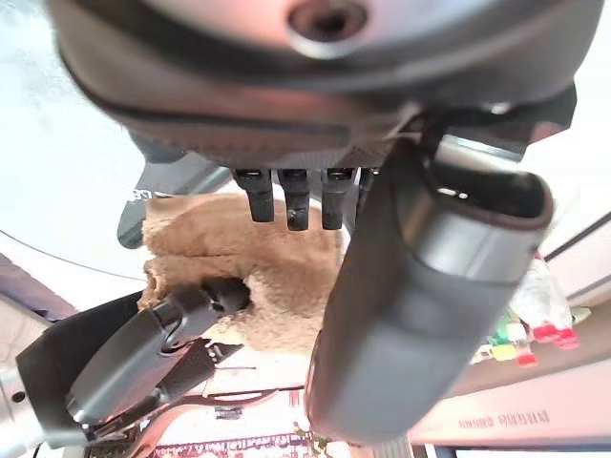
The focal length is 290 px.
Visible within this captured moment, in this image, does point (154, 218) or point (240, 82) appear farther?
point (154, 218)

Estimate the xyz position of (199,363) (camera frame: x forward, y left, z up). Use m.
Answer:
(0.229, 0.096, -0.094)

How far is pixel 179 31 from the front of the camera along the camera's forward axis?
4.2cm

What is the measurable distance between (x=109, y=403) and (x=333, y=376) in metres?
0.145

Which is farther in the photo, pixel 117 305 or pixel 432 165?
pixel 117 305

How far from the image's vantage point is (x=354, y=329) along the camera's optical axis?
7.8cm

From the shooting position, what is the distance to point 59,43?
1.89 inches

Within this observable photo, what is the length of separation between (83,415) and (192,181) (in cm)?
34.3

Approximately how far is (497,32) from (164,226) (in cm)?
21.1

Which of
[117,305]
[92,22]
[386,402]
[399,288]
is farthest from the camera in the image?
[117,305]

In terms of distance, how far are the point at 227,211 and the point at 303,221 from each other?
0.218 feet

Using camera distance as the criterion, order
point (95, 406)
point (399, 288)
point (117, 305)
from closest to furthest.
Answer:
point (399, 288)
point (95, 406)
point (117, 305)

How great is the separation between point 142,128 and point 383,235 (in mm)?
55

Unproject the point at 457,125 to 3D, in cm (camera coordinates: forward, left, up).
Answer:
(5.6, -2.6, 2.3)

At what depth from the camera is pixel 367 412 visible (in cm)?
9.4

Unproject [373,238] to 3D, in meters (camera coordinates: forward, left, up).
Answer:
(0.067, -0.012, 0.001)

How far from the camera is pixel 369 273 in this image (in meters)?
0.070

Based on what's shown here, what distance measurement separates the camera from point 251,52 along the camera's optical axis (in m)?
0.046

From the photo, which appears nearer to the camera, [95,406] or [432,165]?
[432,165]

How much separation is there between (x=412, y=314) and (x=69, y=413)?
0.214 meters

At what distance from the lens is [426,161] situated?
0.188 feet

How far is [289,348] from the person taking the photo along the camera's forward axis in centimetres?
21.1

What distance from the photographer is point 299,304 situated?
19.8cm
